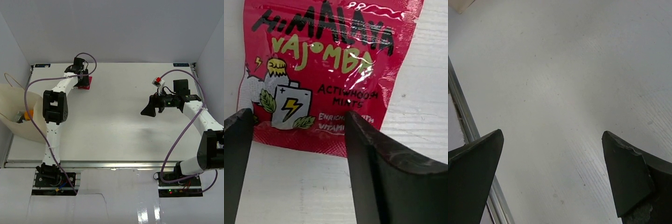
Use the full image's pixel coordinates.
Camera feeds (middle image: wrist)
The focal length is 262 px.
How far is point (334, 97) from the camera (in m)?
0.129
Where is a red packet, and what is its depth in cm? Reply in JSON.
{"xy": [332, 44], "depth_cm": 12.2}
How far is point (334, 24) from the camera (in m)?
0.121
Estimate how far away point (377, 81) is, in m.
0.129
